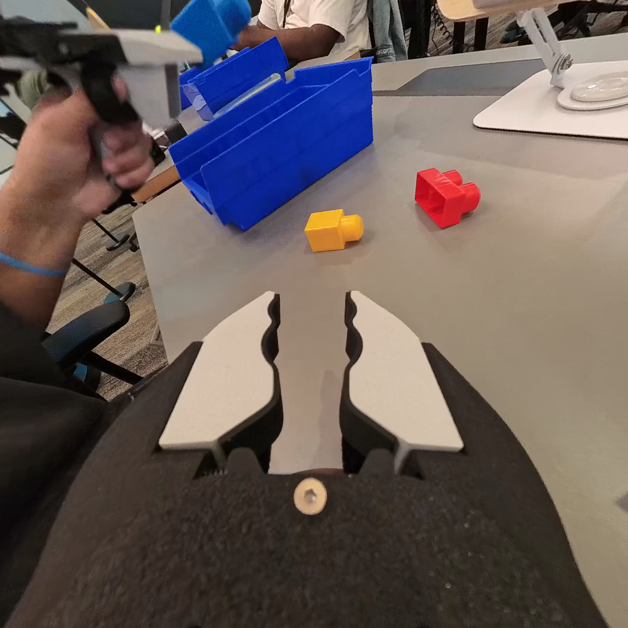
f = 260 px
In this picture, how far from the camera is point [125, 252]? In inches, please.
The camera is 96.2 in from point [125, 252].

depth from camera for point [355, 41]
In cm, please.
Somewhere near 105.9 cm.

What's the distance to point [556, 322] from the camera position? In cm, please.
17.6 cm, roughly.

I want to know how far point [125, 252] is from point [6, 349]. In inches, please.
My estimate is 105.6 in.

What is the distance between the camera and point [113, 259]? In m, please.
Estimated at 2.417 m.

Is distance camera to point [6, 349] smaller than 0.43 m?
yes

